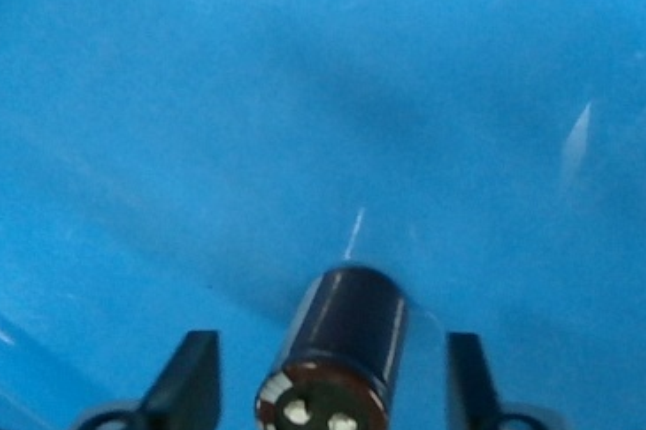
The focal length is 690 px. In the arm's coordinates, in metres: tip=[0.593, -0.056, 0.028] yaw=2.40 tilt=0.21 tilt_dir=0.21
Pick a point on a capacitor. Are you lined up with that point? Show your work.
Capacitor: at (338, 368)
Where the gripper would land: (330, 392)
Error right in the picture ≈ 0.004 m
Error up in the picture ≈ 0.015 m
Picture right, in the arm's axes = (cos(yaw), sin(yaw)) = (cos(2.40), sin(2.40)) = (-0.737, 0.675)
Picture up, in the arm's axes = (-sin(yaw), cos(yaw)) = (-0.675, -0.737)
Move = error right * picture right + error up * picture up = 0.004 * (-0.737, 0.675) + 0.015 * (-0.675, -0.737) = (-0.013, -0.008) m
New position = tip + move = (0.593, -0.056) + (-0.013, -0.008) = (0.580, -0.064) m
Length of the move = sqrt((-0.013)^2 + (-0.008)^2) = 0.015 m
Lined up (within 0.02 m)? 0.015 < 0.02, so yes
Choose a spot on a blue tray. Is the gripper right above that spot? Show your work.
Blue tray: at (333, 53)
Where the gripper would land: (330, 392)
Error right in the picture ≈ -0.002 m
Error up in the picture ≈ 0.077 m
Picture right, in the arm's axes = (cos(yaw), sin(yaw)) = (cos(2.40), sin(2.40)) = (-0.737, 0.675)
Picture up, in the arm's axes = (-sin(yaw), cos(yaw)) = (-0.675, -0.737)
Move = error right * picture right + error up * picture up = -0.002 * (-0.737, 0.675) + 0.077 * (-0.675, -0.737) = (-0.051, -0.058) m
New position = tip + move = (0.593, -0.056) + (-0.051, -0.058) = (0.542, -0.114) m
Length of the move = sqrt((-0.051)^2 + (-0.058)^2) = 0.077 m
Lined up (within 0.02 m)? 0.077 >= 0.02, so no
